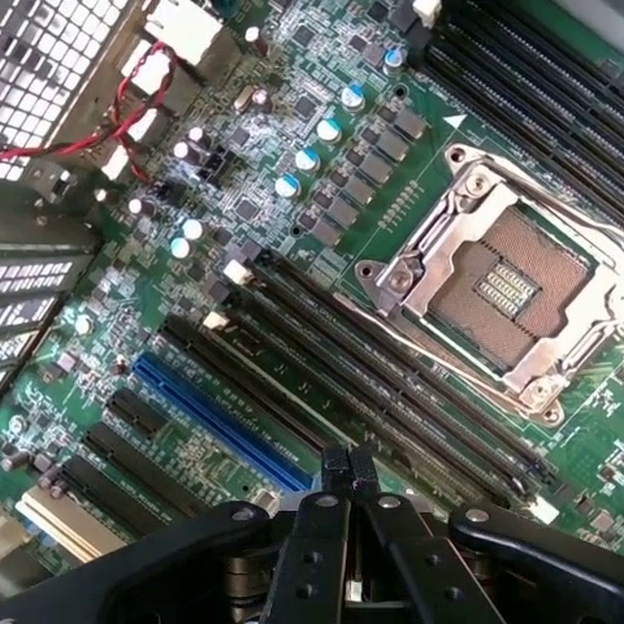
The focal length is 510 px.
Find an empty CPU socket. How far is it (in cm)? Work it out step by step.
Pixel: (511, 287)
Edges: (425, 215), (598, 347)
Apparent size = √((598 - 425)² + (347 - 215)²) = 218 px
Real size ≈ 8.3 cm
Depth = focal length · real size / apparent size = 510 · 8.3 / 218 = 19.4 cm
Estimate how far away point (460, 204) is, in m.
0.20
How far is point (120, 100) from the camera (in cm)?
18.8
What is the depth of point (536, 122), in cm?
19.0
